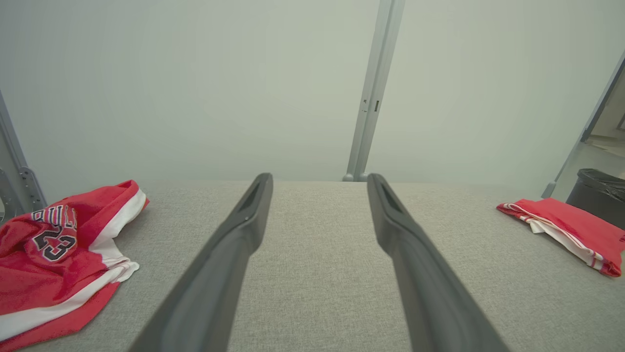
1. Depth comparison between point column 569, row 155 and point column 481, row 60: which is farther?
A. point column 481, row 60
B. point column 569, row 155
B
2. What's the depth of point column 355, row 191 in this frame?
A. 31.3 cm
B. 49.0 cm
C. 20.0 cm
B
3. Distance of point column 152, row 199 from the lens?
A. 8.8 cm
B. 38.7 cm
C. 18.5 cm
B
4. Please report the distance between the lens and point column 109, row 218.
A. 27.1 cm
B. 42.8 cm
A
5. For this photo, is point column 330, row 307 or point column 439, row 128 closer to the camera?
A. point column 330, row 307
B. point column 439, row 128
A
